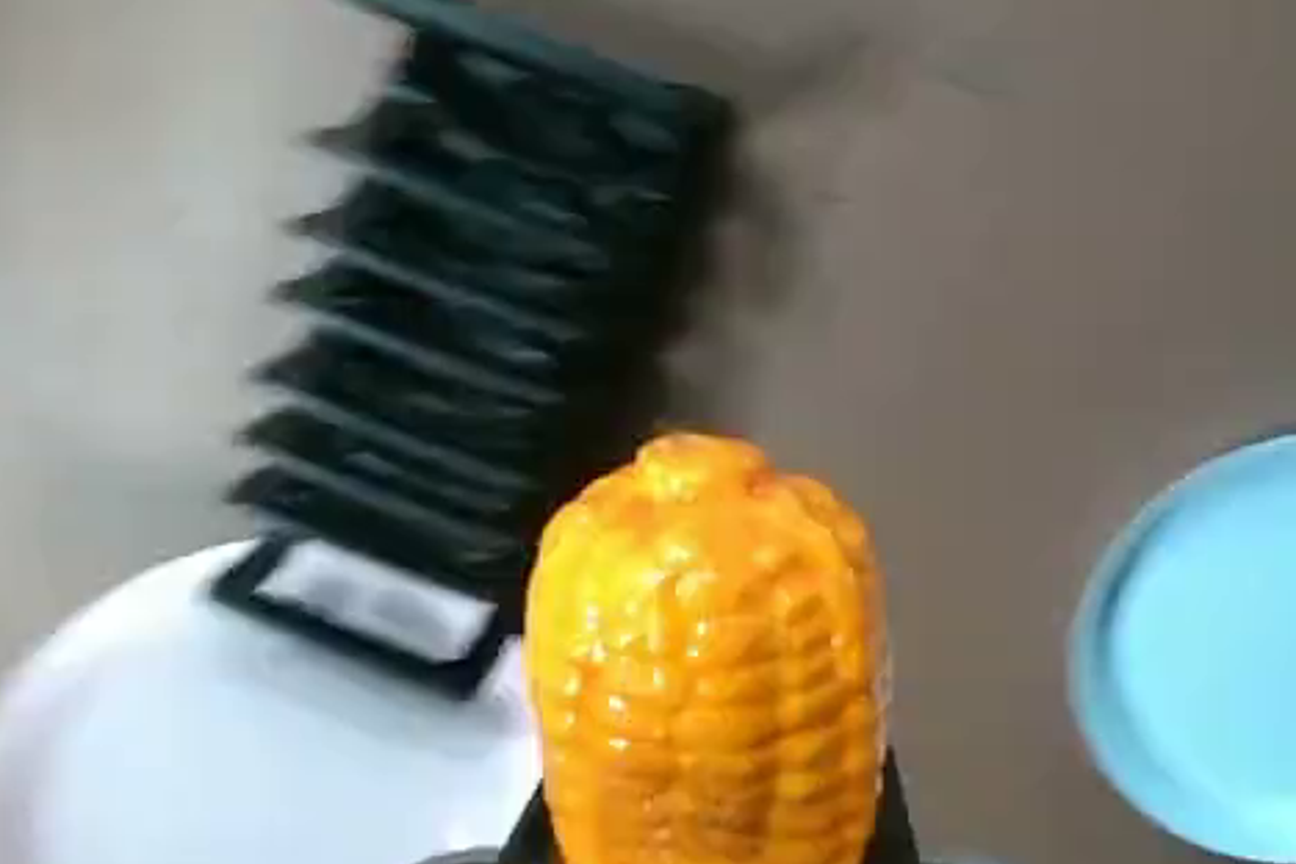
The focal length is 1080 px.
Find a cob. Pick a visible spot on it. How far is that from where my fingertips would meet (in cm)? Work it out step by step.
Where the fingertips would meet: at (731, 793), depth ≈ 15.6 cm
Cob: at (713, 690), depth ≈ 10.8 cm
Forward = object depth − fingertip depth = 10.8 − 15.6 = -4.8 cm
Right of the fingertips ≈ 0.1 cm
Down from the fingertips ≈ -2.7 cm
Total distance = √(forward² + right² + down²) = √((-4.8)² + 0.1² + (-2.7)²) = 5.5 cm
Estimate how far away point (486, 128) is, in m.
0.378
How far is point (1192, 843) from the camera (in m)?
0.456
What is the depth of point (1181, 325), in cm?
39.8
